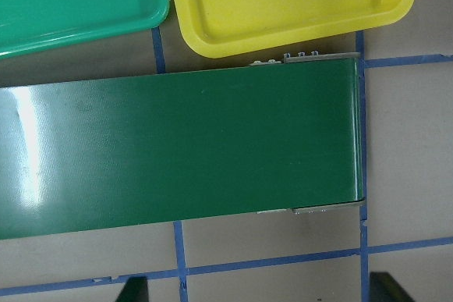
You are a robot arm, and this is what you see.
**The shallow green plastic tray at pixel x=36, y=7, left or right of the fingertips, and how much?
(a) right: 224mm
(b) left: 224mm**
b

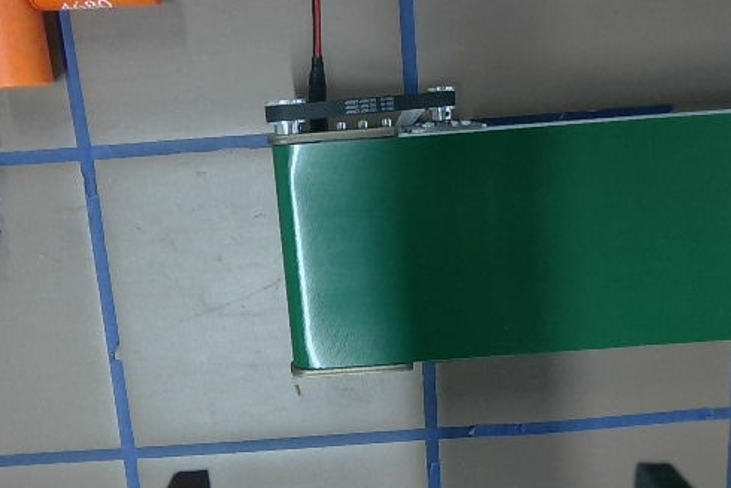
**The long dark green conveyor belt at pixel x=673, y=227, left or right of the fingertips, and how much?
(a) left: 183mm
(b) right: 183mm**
b

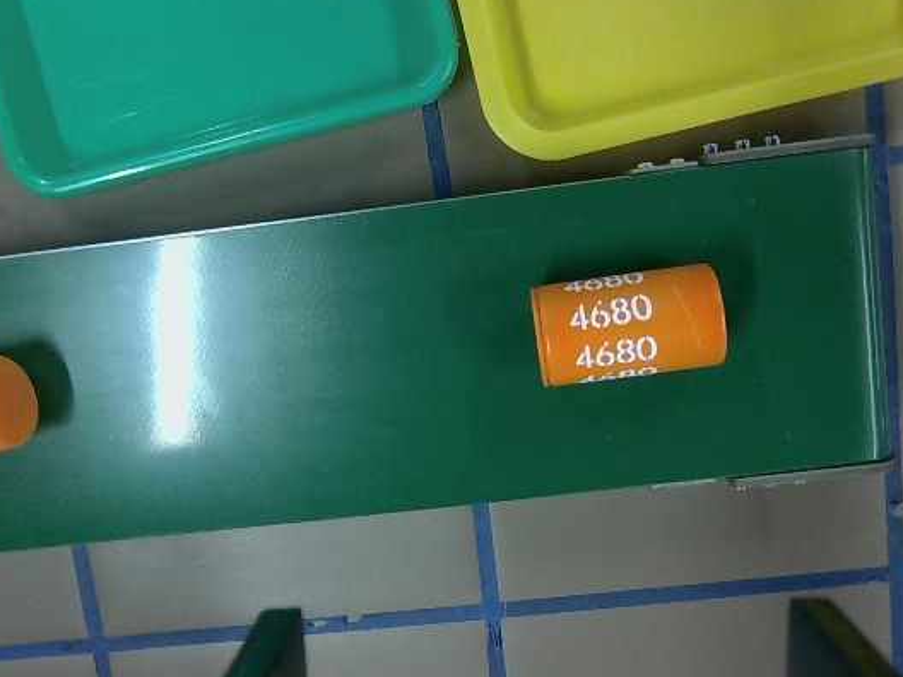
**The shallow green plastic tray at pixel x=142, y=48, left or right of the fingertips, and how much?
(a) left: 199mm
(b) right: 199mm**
a

